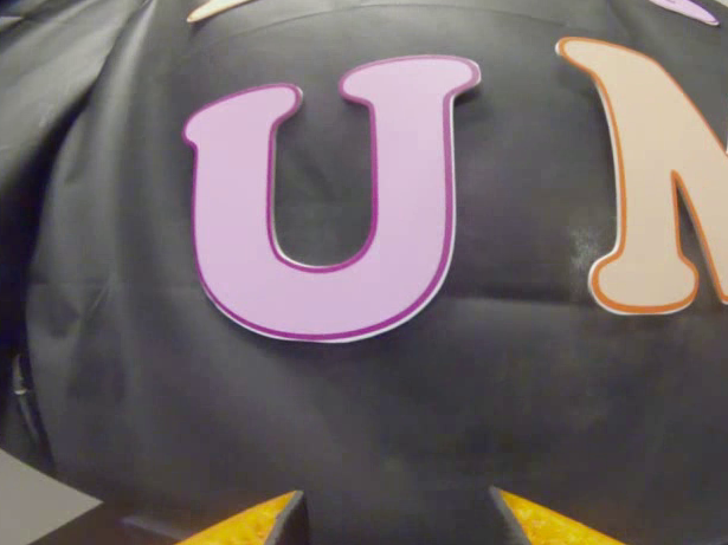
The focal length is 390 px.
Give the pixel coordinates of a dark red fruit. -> not in this picture
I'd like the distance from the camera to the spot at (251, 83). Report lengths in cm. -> 36.2
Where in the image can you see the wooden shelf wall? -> no wooden shelf wall visible
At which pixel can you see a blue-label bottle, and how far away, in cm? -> blue-label bottle not visible
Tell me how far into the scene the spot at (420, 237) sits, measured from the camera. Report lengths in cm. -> 29.6
